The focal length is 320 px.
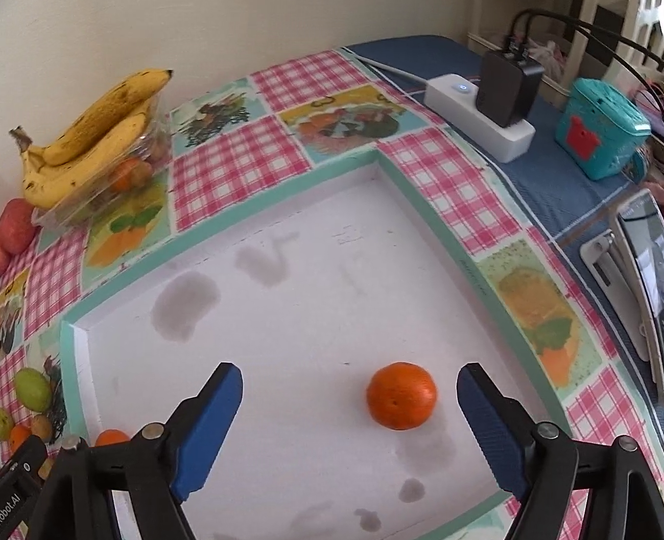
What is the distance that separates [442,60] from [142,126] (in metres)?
0.381

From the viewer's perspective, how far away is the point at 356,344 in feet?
0.590

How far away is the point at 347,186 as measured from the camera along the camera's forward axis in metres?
0.228

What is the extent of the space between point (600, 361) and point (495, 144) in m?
0.199

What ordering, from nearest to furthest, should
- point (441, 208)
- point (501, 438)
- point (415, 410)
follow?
point (501, 438) < point (415, 410) < point (441, 208)

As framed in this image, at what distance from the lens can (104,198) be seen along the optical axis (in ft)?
0.889

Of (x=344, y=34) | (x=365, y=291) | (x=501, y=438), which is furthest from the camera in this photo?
(x=344, y=34)

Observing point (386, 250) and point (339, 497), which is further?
point (386, 250)

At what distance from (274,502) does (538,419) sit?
163 mm

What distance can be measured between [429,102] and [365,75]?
9.9cm

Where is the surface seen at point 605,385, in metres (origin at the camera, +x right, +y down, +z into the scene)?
(0.187, 0.078, 0.143)

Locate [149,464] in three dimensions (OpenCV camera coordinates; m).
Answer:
(-0.045, 0.046, 0.055)

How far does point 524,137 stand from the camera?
0.737 ft

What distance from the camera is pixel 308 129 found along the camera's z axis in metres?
0.275

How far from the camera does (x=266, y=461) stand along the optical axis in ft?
0.505

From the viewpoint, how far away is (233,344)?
18.9 centimetres

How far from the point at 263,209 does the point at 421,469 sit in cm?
19.3

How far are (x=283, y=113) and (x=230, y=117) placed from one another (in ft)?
0.215

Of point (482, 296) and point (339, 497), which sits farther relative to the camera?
point (482, 296)

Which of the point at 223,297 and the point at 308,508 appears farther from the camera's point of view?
the point at 223,297

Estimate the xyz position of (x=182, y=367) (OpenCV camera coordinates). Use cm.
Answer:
(-10.0, 6.3, 18.5)

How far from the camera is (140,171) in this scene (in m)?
0.263

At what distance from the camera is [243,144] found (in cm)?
28.1
